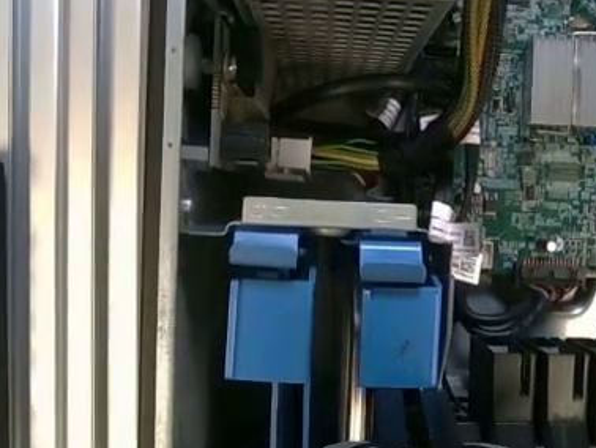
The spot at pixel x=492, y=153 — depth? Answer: 11.6 in.
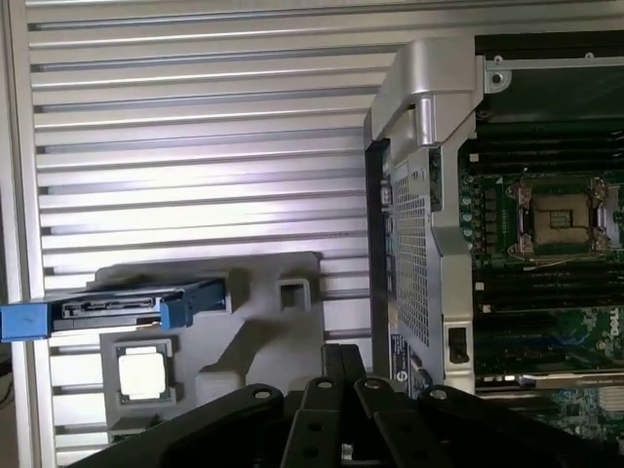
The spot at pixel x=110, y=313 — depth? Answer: 8.7 in.
